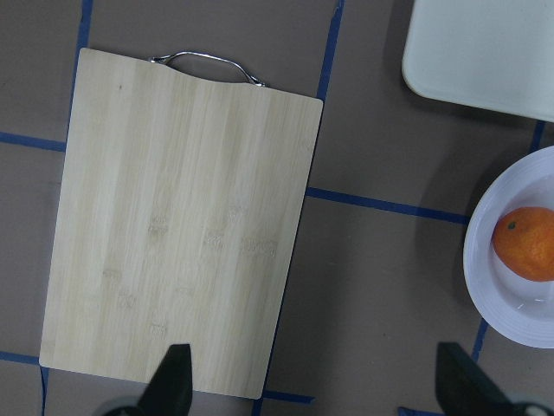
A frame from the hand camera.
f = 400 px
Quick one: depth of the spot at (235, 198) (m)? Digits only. 0.415
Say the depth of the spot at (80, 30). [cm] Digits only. 38.7
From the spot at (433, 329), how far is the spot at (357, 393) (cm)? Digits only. 11.5
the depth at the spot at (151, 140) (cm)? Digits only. 40.0
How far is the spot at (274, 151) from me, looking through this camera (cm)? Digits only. 41.0
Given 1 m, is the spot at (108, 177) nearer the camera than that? Yes.
